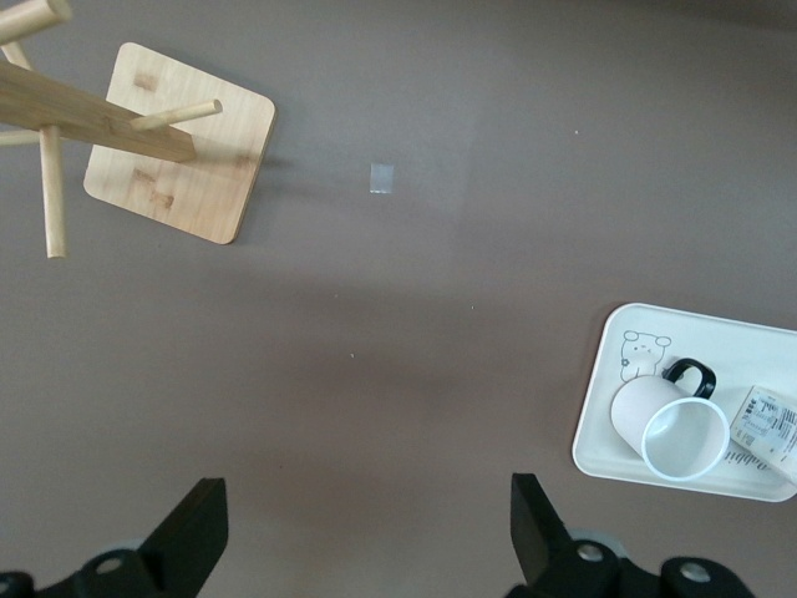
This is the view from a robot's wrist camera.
Which of the image's two halves, right or left, should you print if you want the cup out of the print?
Left
Where should a robot be, right or left of the cup, to push it away from the side edge of the picture it's nearest?
Right
